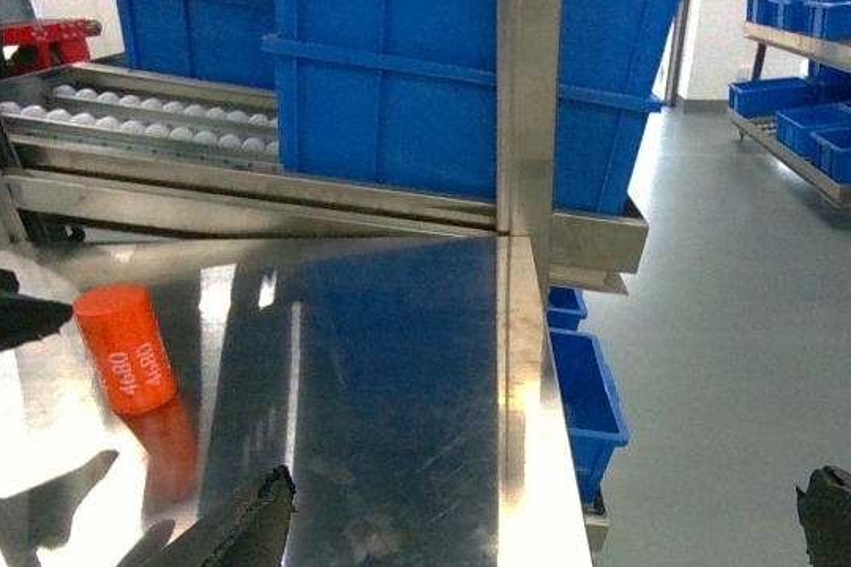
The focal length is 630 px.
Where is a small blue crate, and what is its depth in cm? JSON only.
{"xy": [578, 351], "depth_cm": 131.8}
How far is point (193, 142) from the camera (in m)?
0.939
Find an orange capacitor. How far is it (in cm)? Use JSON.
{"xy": [116, 316], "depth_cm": 41.3}
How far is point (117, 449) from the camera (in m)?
0.419
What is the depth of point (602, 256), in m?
0.824
